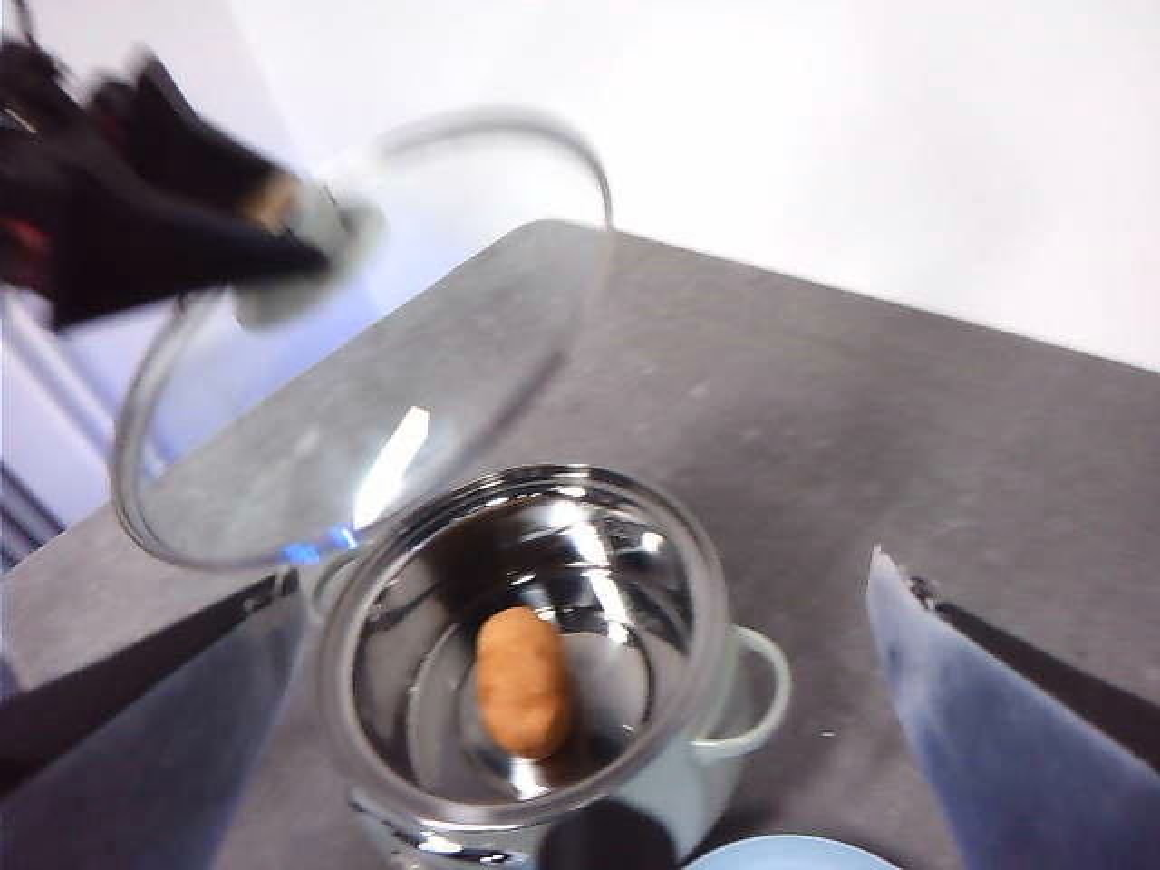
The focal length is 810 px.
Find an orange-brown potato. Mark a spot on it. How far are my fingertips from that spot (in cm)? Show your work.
Where the fingertips would meet: at (593, 589), depth: about 13.4 cm
Orange-brown potato: at (521, 669), depth: about 46.7 cm
Forward = object depth - fingertip depth = 46.7 - 13.4 = 33.3 cm
Right of the fingertips: about -4.2 cm
Down from the fingertips: about 11.0 cm
Distance = sqrt(forward^2 + right^2 + down^2) = sqrt(33.3^2 + (-4.2)^2 + 11.0^2) = 35.3 cm
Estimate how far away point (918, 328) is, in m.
0.77
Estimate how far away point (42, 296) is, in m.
0.28
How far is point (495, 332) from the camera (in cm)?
86.1
